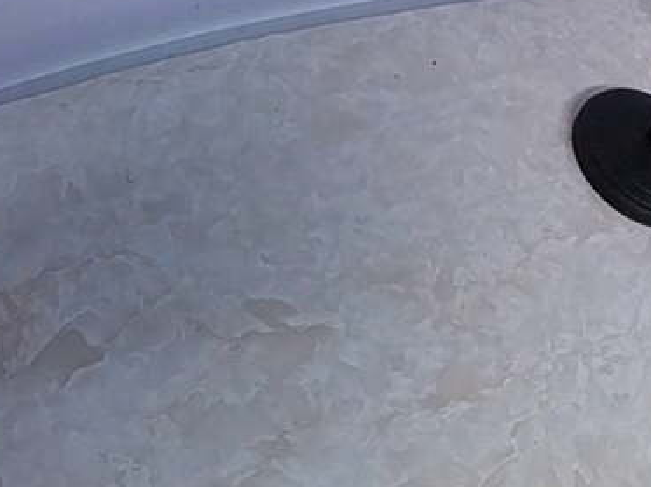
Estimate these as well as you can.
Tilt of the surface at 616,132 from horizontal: 9°
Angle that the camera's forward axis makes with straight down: 28°
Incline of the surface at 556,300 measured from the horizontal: 0°
